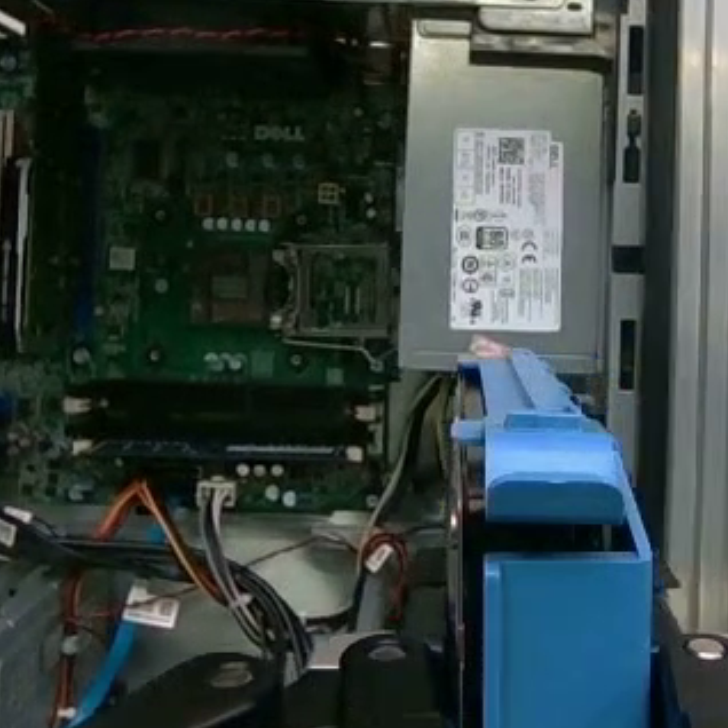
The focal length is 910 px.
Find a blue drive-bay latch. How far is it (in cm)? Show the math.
Position in the image: (564, 610)
Edges: (484, 570), (651, 555)
Size in the image = sqrt((651 - 484)^2 + (570 - 555)^2) = 168 px
True size ≈ 2.1 cm
Depth = focal length * true size / size in the image = 910 * 2.1 / 168 = 11.4 cm
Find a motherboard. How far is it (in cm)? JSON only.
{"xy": [163, 259], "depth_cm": 48.3}
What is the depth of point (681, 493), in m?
0.515
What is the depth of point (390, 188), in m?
0.491
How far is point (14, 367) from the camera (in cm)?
47.8
